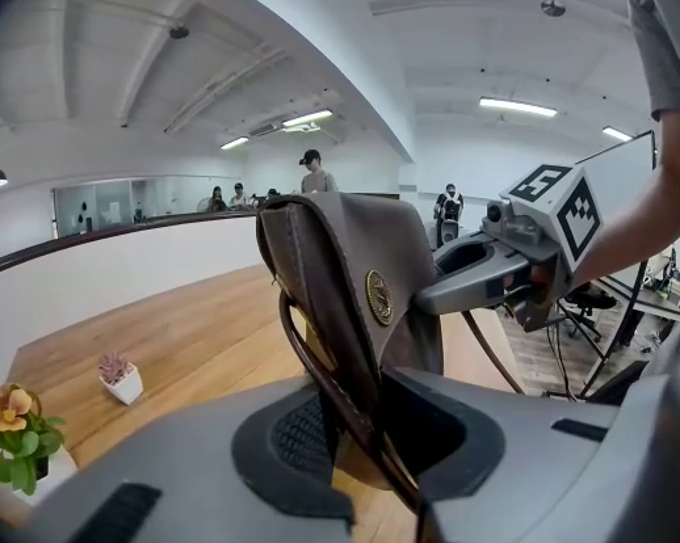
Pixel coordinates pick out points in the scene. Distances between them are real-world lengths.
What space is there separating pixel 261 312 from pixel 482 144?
186.44 inches

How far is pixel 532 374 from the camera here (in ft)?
3.238

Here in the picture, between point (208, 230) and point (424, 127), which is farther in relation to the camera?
point (424, 127)

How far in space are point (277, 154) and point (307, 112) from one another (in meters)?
1.548

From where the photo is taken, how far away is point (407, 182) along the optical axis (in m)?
3.899

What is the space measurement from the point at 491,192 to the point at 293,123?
438.2 cm

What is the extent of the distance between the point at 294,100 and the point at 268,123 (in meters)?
0.982

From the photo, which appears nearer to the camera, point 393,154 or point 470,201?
point 470,201

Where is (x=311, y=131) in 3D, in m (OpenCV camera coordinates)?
(-0.752, -3.403, 4.240)

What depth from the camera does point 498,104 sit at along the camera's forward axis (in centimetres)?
182.3

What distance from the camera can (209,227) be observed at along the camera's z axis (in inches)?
28.53

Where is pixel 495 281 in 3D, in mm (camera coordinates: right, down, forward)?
(119, 8, 126)

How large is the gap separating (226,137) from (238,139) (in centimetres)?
66.5

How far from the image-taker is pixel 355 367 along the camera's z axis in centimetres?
9.5

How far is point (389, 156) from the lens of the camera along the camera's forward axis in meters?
3.943

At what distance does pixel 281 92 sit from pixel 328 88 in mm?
964

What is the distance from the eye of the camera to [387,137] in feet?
8.457

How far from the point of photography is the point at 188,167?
4501 millimetres

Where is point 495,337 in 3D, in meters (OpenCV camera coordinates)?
(0.362, 0.160, 0.373)

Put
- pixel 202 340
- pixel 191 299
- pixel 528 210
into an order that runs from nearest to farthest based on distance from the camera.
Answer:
pixel 528 210 < pixel 202 340 < pixel 191 299

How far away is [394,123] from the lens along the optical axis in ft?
7.688

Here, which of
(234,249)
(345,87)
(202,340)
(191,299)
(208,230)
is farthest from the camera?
(345,87)

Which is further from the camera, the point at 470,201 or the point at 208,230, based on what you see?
the point at 470,201
